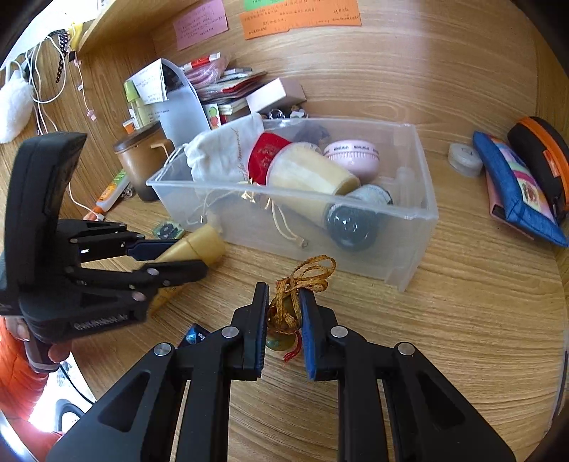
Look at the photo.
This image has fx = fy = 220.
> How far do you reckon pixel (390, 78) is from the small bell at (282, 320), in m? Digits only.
0.362
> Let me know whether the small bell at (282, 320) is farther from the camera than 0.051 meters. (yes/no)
Yes
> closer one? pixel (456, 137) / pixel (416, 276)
pixel (416, 276)
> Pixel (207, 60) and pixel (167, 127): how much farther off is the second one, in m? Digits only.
0.071
